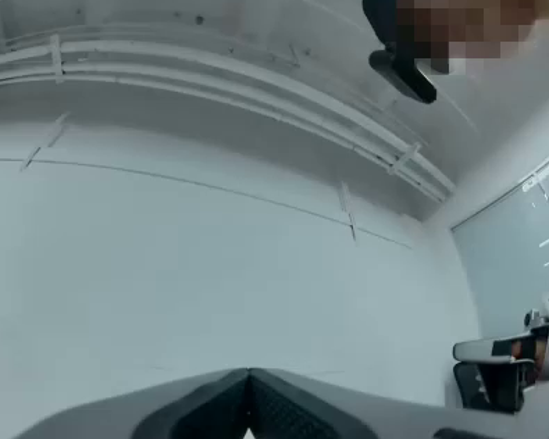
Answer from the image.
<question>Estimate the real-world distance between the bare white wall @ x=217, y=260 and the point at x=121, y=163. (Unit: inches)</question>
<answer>34 inches</answer>
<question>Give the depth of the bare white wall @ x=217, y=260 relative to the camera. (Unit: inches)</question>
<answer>39 inches</answer>
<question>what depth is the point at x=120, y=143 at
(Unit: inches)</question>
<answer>46 inches</answer>
